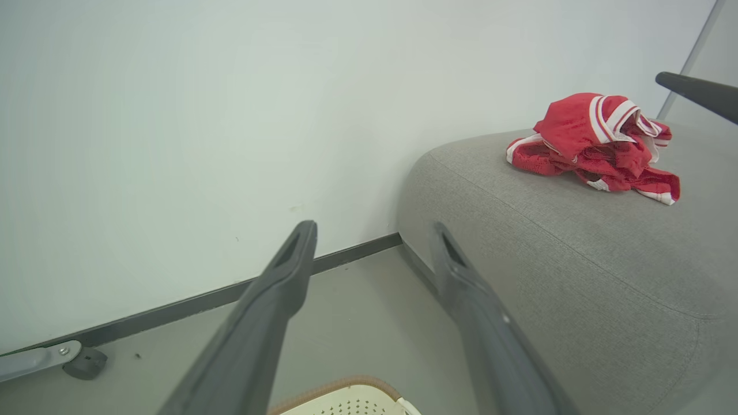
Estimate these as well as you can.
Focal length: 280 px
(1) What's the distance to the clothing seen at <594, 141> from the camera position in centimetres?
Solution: 39.8cm
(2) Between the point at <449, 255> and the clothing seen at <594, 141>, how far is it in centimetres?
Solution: 43.6cm
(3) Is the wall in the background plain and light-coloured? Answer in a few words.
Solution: Yes, it is.
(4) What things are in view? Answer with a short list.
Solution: Red and white cloth, grey upholstered seat, part of a basket, wheeled leg, gripper fingers
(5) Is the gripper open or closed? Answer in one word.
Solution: Open
